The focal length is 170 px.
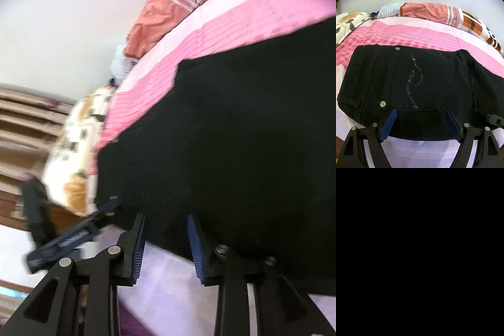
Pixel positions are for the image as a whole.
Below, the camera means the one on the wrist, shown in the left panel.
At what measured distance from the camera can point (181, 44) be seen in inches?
10.96

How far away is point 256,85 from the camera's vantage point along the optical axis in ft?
0.376

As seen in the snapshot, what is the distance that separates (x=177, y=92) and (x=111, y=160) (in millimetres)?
189

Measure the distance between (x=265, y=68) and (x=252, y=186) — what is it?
10.6cm

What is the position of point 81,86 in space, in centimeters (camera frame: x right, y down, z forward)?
(-54.0, -52.7, 85.2)

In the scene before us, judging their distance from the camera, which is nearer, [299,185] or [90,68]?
[299,185]

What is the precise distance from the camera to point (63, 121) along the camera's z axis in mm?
959

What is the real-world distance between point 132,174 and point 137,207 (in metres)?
0.053

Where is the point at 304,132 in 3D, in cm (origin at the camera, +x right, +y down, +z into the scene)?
(9.1, -2.5, 8.0)

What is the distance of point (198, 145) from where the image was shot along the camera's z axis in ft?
0.517

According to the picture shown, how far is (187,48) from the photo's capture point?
255 mm

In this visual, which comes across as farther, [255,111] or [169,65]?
[169,65]

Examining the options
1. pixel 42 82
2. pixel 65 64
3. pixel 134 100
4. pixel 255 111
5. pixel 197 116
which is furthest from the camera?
pixel 42 82

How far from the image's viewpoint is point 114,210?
7.62 inches

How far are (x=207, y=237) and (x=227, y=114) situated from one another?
0.104 metres

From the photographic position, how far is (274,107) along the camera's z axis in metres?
0.101

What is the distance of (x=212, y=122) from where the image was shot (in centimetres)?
14.8
